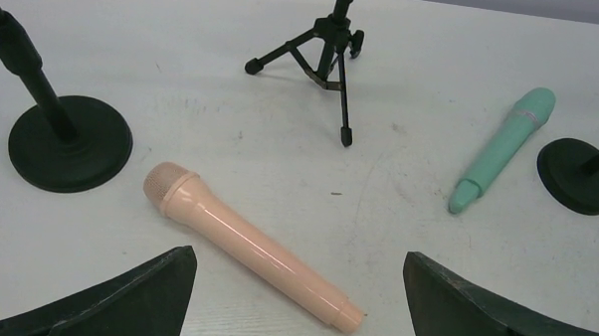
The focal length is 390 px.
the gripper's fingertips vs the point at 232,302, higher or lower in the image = higher
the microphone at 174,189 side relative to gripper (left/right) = left
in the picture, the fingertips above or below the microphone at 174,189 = below
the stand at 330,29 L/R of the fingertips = right
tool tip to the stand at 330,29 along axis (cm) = 32
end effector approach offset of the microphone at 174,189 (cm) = 15
